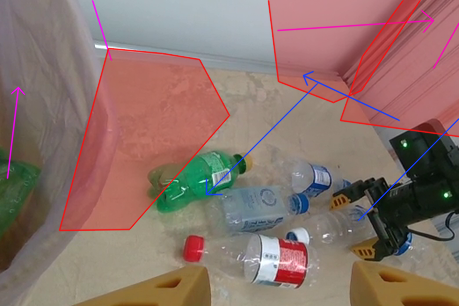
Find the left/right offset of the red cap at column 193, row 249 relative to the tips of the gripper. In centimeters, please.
left by 9.9
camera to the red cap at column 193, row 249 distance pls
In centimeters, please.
41.0
